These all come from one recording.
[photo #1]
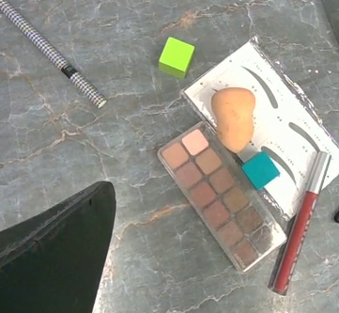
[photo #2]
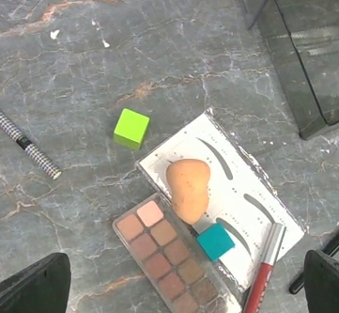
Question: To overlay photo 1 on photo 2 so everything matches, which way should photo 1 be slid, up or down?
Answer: Down

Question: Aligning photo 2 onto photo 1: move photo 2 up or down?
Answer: Up

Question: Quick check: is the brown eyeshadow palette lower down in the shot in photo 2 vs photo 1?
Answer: Yes

